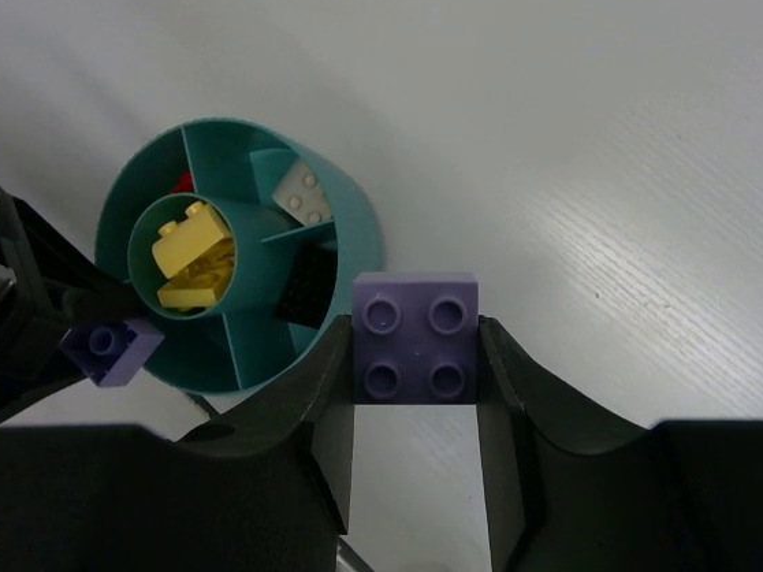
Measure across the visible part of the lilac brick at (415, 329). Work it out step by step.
Real size ≈ 3.2 cm
Edges: (415, 274), (415, 403)
Apparent size = 403 - 274 = 129 px
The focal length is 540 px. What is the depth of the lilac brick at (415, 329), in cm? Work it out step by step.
Depth = focal length · real size / apparent size = 540 · 3.2 / 129 = 13.4 cm
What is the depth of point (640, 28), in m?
0.329
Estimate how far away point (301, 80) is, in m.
0.375
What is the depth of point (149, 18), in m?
0.403
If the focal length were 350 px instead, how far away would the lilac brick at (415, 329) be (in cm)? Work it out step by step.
Depth = focal length · real size / apparent size = 350 · 3.2 / 129 = 8.7 cm
